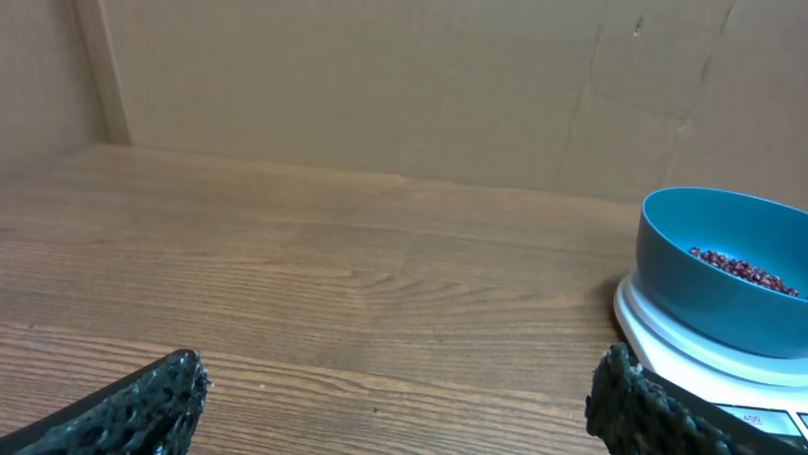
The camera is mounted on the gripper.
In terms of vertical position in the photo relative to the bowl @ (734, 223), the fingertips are further down.
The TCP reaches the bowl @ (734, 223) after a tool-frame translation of 0.301 m right, 0.087 m down and 0.266 m forward.
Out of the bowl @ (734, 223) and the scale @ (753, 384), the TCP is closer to the scale.
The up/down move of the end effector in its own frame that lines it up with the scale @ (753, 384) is 0.147 m down.
